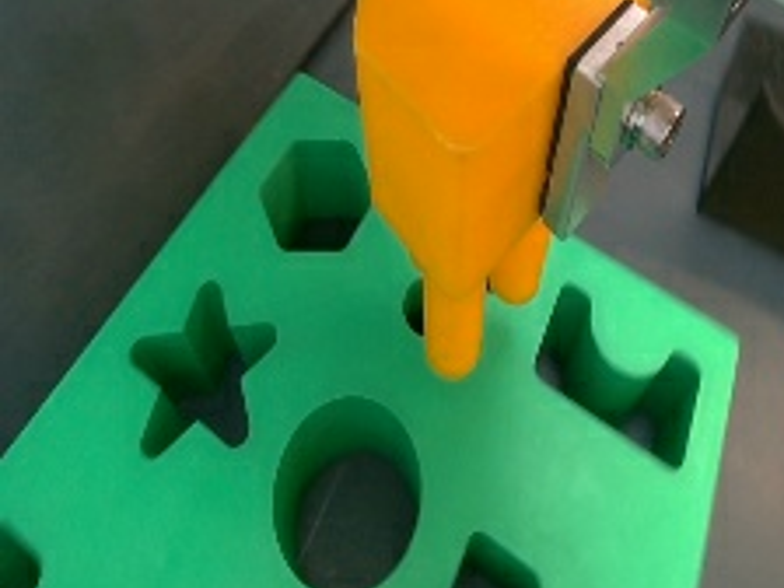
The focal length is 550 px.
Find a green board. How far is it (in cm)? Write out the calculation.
Pixel: (575, 467)
Opposite edges: (75, 369), (733, 369)
Size in pixels = 733 - 75 = 658 px
Real size: about 26.1 cm
Depth = focal length * real size / size in pixels = 550 * 26.1 / 658 = 21.8 cm
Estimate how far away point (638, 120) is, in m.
0.110
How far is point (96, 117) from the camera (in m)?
0.257
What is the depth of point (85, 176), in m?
0.253
